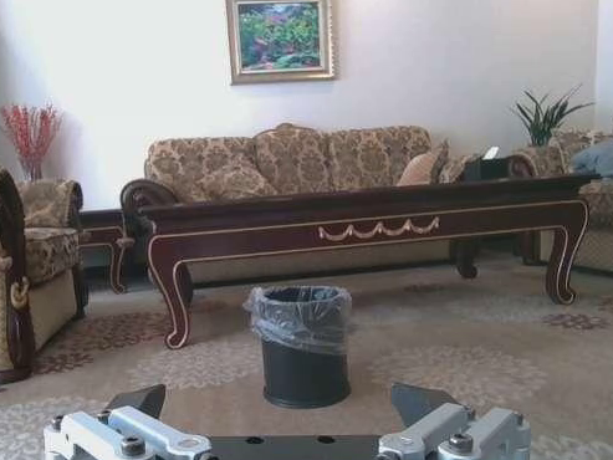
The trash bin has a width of 7.8 inches.
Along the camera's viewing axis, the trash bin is 44.8 inches out.
